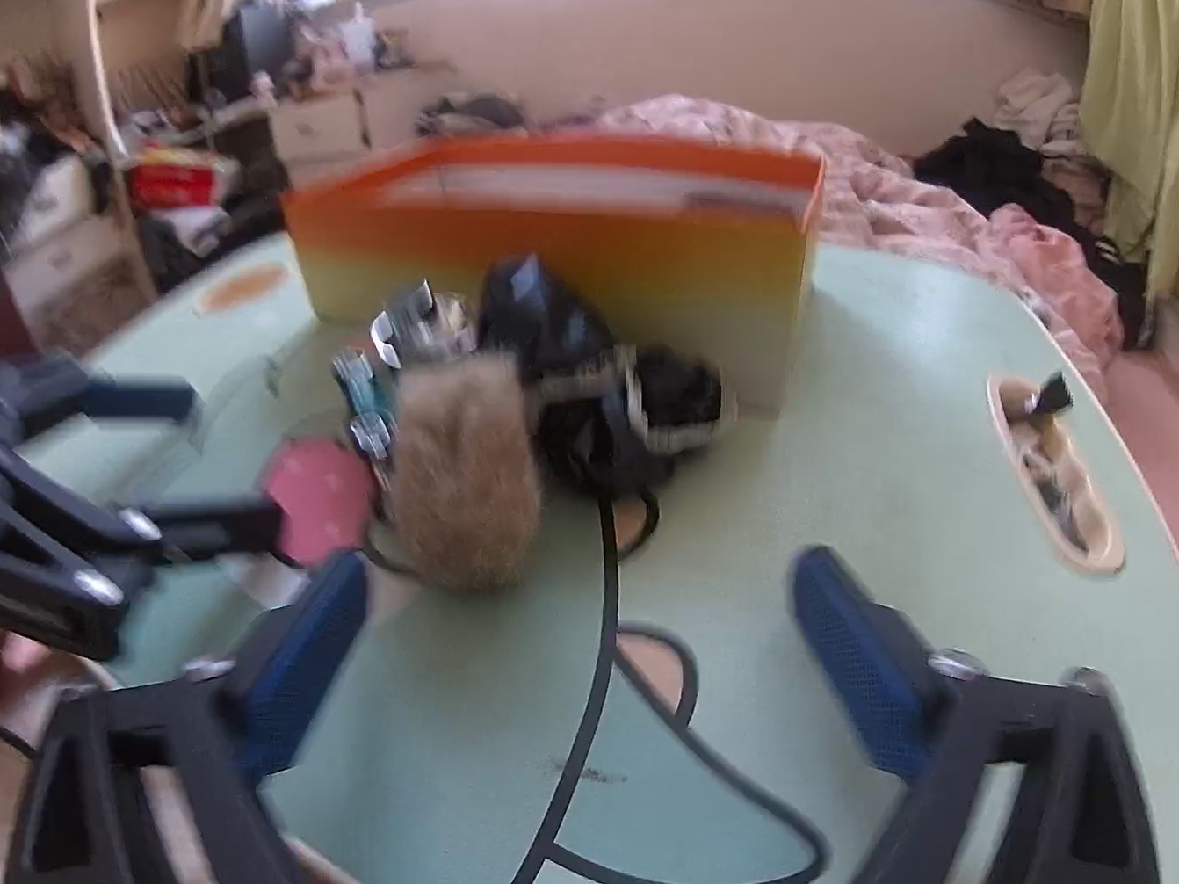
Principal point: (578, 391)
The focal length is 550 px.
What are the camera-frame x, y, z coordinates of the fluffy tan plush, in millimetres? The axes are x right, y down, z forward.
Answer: [-27, 18, 126]
